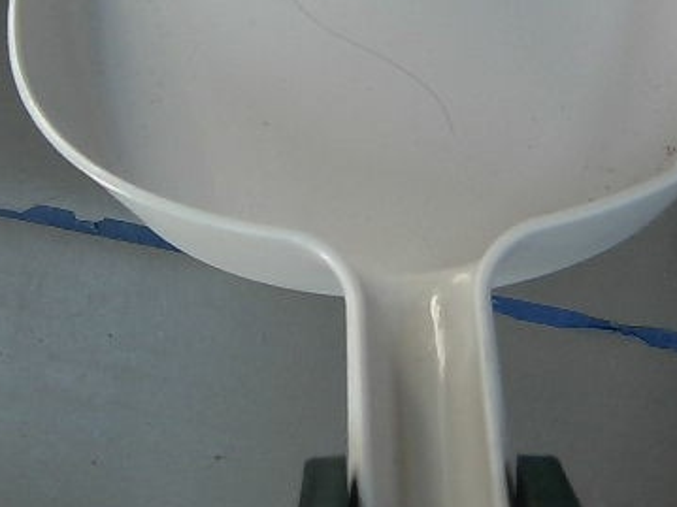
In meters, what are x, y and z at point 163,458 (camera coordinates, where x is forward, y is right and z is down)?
(0.477, -0.093, 0.109)

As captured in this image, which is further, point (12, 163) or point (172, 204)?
point (12, 163)

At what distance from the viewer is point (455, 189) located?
207 millimetres

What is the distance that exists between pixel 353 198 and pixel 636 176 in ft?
0.217

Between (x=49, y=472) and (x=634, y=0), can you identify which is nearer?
(x=634, y=0)

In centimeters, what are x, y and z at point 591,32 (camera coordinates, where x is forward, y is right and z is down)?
(21.5, 6.3, -5.5)

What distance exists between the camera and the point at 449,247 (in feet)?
0.662

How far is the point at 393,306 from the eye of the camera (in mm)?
161

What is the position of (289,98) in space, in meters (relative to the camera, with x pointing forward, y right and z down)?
(0.217, -0.012, -0.039)

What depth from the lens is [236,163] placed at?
21.3 centimetres

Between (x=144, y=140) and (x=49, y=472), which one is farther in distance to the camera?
(x=49, y=472)

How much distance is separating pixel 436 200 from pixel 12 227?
324mm

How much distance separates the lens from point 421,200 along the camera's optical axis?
20.7cm

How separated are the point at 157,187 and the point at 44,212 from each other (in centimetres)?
27.4

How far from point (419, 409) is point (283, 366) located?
30.6cm

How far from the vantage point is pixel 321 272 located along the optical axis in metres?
0.156

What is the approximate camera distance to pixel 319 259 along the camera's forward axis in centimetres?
15.1

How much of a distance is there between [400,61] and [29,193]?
0.990 feet

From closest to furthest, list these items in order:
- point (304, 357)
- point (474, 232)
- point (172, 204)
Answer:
1. point (172, 204)
2. point (474, 232)
3. point (304, 357)

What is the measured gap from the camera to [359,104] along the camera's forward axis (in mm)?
215

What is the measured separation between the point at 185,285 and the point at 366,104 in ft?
0.872

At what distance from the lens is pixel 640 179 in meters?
0.201

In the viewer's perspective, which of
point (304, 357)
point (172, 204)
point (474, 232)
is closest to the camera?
point (172, 204)
